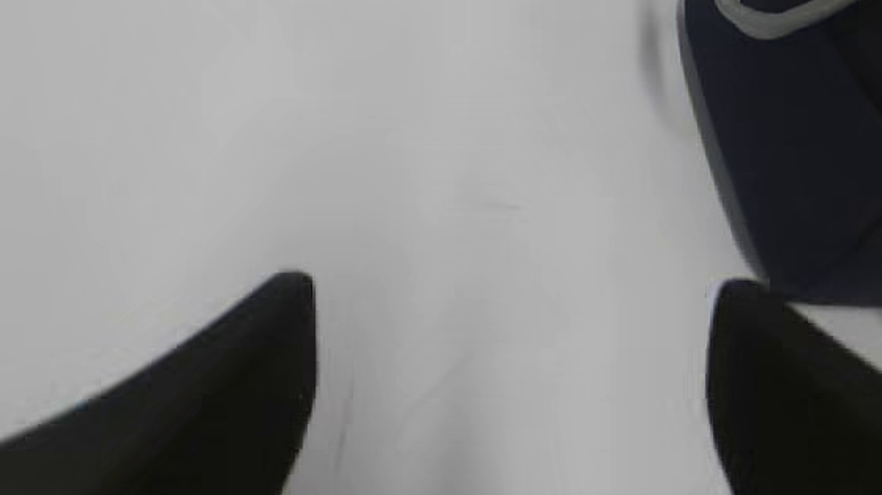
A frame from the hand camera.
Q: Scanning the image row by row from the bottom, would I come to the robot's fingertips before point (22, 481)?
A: no
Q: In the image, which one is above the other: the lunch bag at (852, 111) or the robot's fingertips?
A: the lunch bag at (852, 111)
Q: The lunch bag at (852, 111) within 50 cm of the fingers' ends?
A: yes
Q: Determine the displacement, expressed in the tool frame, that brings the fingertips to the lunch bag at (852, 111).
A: 14.7 cm to the right, then 3.5 cm down, then 22.2 cm forward
